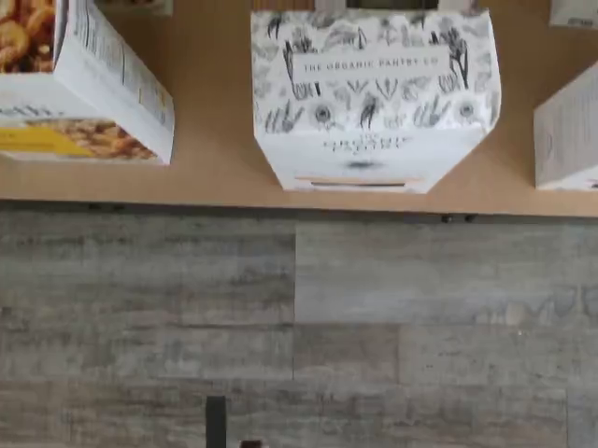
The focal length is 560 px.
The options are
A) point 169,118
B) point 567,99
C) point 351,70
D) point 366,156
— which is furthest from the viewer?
point 169,118

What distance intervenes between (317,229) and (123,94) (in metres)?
0.234

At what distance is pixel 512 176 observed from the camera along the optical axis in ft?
1.504

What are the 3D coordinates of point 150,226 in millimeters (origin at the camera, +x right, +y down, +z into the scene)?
(-150, -8, 543)

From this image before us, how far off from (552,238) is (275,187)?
0.864ft

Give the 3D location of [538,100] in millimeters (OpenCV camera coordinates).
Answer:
(189, -109, 463)

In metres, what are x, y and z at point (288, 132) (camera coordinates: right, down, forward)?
(-0.009, -0.052, 0.284)

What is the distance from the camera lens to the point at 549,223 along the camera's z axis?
1.720ft

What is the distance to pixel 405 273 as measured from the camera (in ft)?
1.731

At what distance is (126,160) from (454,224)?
0.297 m

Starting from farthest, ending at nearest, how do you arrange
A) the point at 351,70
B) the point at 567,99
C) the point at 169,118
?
1. the point at 169,118
2. the point at 567,99
3. the point at 351,70

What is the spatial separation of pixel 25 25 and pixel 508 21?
1.211 feet

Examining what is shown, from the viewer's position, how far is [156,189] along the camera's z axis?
0.470 meters

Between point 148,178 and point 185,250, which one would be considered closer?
point 148,178

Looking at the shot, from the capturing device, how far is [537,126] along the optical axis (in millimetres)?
452

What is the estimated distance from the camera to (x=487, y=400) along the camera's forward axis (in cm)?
51.3

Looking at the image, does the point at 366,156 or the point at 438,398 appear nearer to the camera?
the point at 366,156

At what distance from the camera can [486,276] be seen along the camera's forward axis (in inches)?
20.62

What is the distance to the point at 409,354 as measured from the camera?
520 millimetres

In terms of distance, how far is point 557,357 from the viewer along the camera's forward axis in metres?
0.513

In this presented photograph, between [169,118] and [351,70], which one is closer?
[351,70]

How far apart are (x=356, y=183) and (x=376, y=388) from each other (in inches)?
8.19

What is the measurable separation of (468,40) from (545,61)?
230mm
